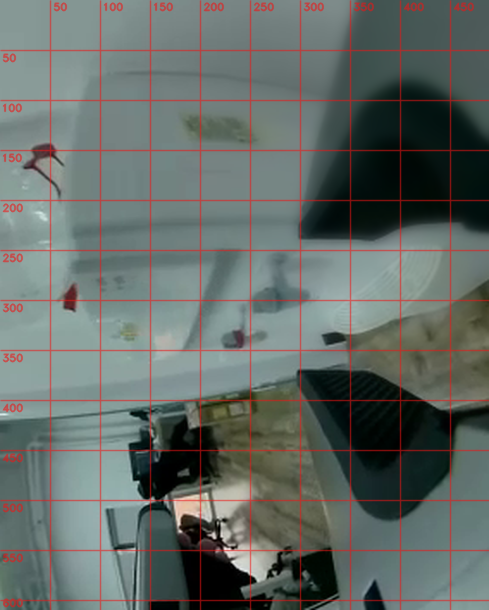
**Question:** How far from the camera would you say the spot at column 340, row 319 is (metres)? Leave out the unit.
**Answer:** 0.48

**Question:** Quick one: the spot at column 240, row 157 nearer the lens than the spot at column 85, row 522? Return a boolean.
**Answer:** True

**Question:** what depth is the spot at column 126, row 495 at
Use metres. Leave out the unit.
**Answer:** 3.17

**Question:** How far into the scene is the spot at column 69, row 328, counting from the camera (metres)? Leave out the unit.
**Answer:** 0.74

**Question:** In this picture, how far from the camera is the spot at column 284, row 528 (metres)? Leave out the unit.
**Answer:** 1.60

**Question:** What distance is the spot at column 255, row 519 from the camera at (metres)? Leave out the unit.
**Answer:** 2.10

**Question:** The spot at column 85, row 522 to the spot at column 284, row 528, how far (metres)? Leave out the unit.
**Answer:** 3.38

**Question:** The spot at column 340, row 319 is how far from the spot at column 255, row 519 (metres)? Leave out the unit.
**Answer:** 2.56

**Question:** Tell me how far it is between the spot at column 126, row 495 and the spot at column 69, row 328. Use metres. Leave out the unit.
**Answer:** 3.92

